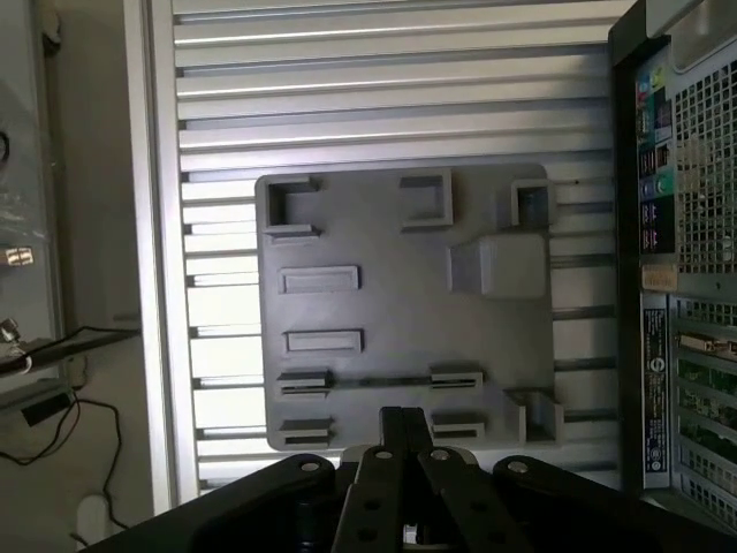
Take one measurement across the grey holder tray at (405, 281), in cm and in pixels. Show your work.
Real size: about 21.6 cm
Opposite edges: (261, 316), (550, 303)
Size in pixels = sqrt((550 - 261)^2 + (316 - 303)^2) = 289 px
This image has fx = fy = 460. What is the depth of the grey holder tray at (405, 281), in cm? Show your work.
Distance from the camera = focal length * real size / size in pixels = 460 * 21.6 / 289 = 34.4 cm
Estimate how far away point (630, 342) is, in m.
0.326
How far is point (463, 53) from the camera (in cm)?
34.1
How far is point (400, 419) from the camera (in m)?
0.134
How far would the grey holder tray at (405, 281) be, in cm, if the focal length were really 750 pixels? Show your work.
Distance from the camera = focal length * real size / size in pixels = 750 * 21.6 / 289 = 56.1 cm
